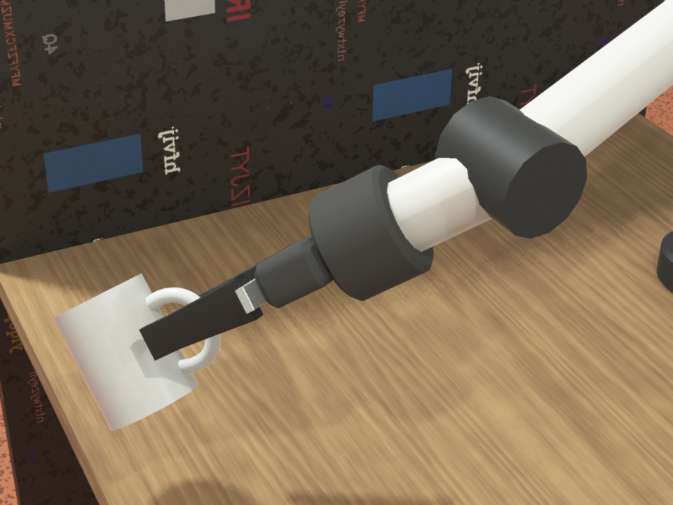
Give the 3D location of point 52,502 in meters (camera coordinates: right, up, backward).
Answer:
(-0.291, -0.256, -1.310)

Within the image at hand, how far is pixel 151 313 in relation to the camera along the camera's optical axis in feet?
2.735

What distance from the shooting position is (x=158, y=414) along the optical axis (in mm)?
974

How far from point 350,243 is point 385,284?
1.42 inches

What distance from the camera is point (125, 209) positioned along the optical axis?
1172 mm

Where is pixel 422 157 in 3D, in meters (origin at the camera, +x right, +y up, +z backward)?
(0.087, 0.097, -1.302)

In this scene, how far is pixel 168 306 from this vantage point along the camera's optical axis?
1.092m

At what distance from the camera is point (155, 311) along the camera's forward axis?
0.839 meters

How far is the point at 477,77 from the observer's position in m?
1.282

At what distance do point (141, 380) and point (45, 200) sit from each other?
361mm

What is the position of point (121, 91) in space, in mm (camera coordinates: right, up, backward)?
(-186, 139, -1109)

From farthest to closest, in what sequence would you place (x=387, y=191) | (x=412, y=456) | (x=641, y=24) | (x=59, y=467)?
1. (x=59, y=467)
2. (x=412, y=456)
3. (x=641, y=24)
4. (x=387, y=191)

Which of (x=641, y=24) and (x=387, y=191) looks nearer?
(x=387, y=191)

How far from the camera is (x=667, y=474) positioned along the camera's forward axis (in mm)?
928

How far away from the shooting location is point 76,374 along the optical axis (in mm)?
1013

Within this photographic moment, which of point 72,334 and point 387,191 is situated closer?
point 387,191

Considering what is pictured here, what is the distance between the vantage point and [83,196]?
1.145 m

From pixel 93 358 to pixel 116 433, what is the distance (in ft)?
0.494

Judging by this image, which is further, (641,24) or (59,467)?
(59,467)

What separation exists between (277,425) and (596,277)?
34.2 centimetres

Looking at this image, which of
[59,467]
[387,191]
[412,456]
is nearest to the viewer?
[387,191]

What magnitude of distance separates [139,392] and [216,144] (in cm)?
40.9

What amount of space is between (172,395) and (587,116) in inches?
12.37
